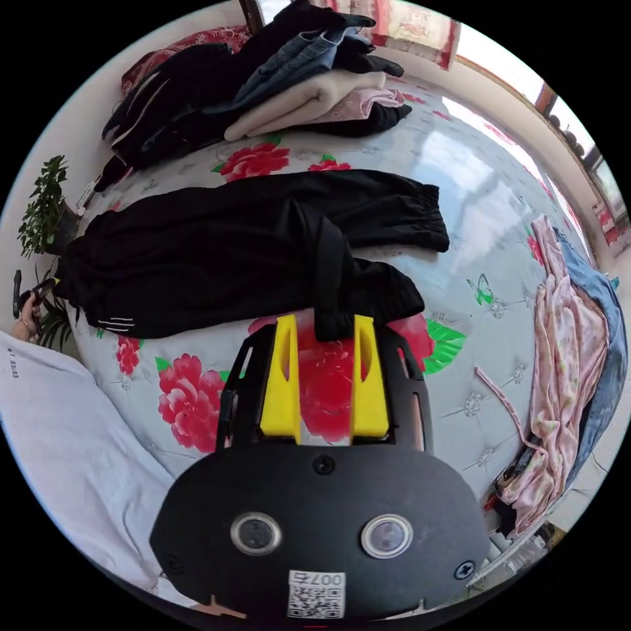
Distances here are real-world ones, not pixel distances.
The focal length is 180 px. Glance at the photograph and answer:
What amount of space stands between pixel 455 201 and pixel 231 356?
17.00 inches

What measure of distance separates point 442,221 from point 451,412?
0.843ft

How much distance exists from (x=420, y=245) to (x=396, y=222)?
0.143ft

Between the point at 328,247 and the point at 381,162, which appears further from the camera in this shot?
the point at 381,162

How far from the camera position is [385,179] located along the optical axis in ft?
0.72

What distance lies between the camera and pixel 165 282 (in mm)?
214

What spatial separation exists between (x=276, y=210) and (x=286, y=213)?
0.02 meters

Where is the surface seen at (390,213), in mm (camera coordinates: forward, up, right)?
(212, 145, 99)

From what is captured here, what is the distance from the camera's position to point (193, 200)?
21.9cm

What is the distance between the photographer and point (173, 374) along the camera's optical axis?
20.1 cm

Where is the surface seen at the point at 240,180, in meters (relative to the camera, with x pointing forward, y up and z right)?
(0.230, 0.227, -0.124)

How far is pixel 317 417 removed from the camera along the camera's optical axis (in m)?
0.19

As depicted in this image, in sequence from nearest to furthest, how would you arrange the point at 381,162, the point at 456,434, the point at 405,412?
1. the point at 405,412
2. the point at 456,434
3. the point at 381,162

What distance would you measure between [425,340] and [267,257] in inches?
8.36

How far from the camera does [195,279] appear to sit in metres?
0.21

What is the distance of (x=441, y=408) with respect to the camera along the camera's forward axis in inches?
7.08

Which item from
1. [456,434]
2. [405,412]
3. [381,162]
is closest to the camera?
[405,412]

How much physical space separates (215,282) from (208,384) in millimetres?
128

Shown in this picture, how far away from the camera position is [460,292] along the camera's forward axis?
20.2 cm

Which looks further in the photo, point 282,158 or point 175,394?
point 282,158

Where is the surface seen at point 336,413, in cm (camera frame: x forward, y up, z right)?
(18.7, -10.1, 2.1)

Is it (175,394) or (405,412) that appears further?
(175,394)

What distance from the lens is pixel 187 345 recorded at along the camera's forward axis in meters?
0.21
